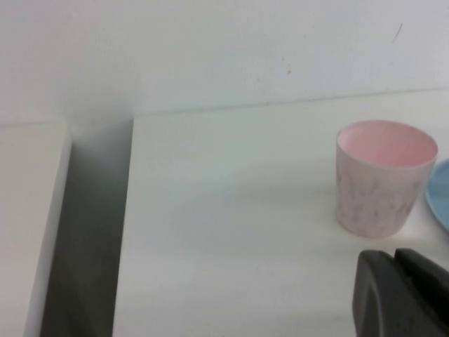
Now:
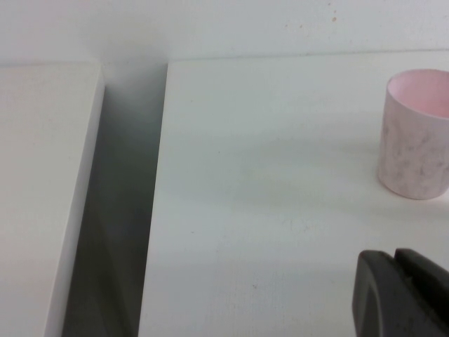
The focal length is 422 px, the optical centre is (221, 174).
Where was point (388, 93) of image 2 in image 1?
[338, 146]
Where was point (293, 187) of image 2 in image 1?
[260, 234]
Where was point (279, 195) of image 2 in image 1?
[247, 244]
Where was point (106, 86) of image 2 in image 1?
[74, 143]
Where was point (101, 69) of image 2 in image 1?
[67, 127]
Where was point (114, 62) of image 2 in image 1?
[79, 120]
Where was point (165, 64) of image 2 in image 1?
[130, 120]
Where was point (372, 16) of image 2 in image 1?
[321, 66]
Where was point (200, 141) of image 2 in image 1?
[168, 194]
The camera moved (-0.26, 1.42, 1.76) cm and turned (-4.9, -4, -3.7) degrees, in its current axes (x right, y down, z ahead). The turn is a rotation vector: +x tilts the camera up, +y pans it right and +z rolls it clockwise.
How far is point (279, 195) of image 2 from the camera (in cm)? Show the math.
Same point in image 1: (247, 244)
Lens distortion: small
With the camera's turn undone = (247, 244) rotated by (4.9, 4, 3.7) degrees = (273, 210)
Disparity in y = 210 − 195 = 15 px
Pixels from centre = 210 − 174 = 36 px
Depth = (focal length × move down − pixels from centre × move ahead) ÷ disparity = (422 × 1.42 − 36 × 1.76) ÷ 15 = (599.24 − 63.36) ÷ 15 = 535.88 ÷ 15 = 35.7 cm
